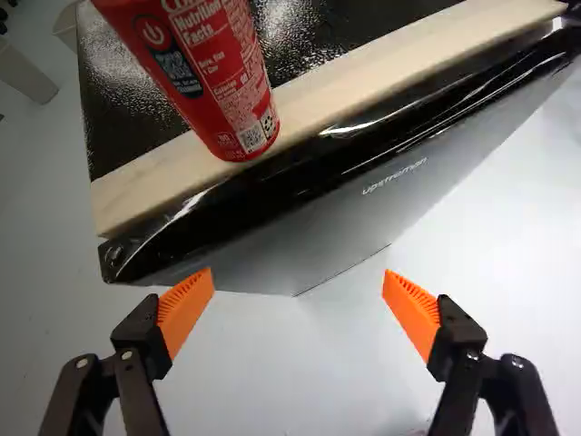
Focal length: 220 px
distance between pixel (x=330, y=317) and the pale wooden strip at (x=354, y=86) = 32.7 inches
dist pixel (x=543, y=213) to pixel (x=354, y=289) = 33.3 inches
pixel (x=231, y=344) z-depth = 34.0 inches
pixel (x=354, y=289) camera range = 34.5 inches
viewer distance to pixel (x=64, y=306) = 39.9 inches
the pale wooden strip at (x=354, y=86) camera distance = 6.7 inches
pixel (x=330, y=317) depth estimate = 33.6 inches
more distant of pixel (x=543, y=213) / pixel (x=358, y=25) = pixel (x=543, y=213)
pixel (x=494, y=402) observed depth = 3.9 inches
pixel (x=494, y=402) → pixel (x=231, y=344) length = 36.6 inches
